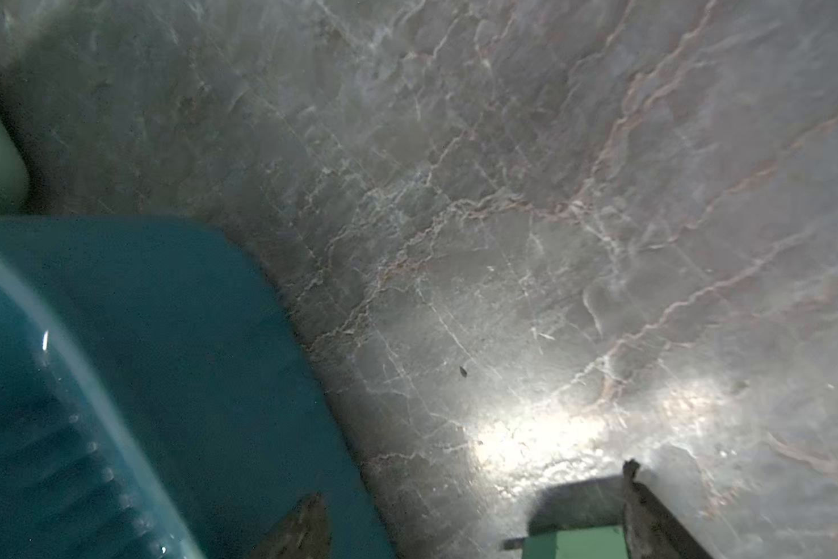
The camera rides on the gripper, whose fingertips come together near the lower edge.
**Question:** Is 470 mm more than the distance from the fingertips to the dark teal plastic tub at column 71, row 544?
**Answer:** yes

